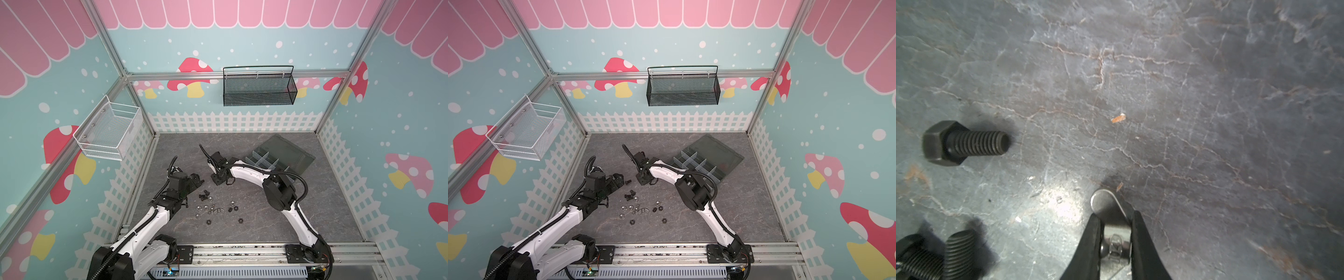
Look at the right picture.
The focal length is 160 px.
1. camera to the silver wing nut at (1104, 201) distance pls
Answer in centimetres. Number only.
9.4
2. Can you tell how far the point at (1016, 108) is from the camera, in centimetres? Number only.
9.8
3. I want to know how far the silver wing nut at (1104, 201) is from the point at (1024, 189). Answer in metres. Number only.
0.053
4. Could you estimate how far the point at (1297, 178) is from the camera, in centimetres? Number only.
9.1
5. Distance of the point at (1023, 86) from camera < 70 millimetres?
No
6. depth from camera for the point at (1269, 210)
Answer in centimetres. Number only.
9.4
